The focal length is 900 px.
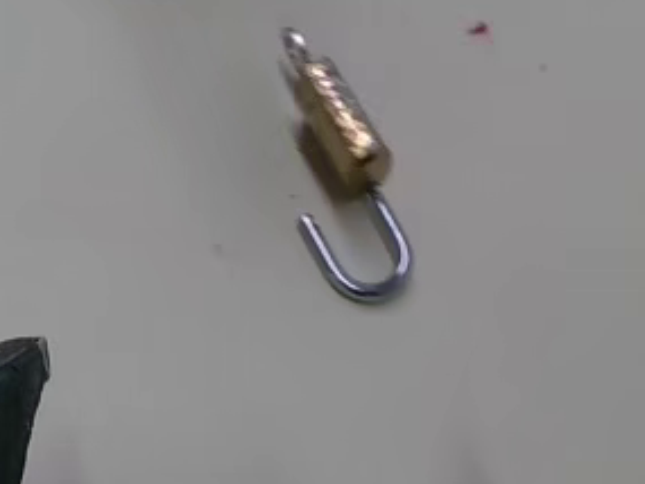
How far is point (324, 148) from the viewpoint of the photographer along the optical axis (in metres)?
0.194

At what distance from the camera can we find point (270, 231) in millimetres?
184

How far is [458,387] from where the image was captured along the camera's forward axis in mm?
182

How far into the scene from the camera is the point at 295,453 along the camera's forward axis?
165mm

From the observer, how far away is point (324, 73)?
19.7 centimetres

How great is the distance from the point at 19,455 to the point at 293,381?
0.275ft

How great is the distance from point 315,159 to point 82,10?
0.201 ft

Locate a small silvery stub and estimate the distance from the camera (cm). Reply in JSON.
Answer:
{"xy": [290, 37], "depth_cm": 20.6}

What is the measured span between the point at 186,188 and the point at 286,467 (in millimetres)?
60

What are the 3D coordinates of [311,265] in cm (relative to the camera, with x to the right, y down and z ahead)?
(-0.3, 0.5, 18.4)

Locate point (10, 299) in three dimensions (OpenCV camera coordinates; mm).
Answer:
(-58, 11, 161)

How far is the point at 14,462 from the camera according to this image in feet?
0.296

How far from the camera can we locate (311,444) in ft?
0.549

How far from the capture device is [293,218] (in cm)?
18.7
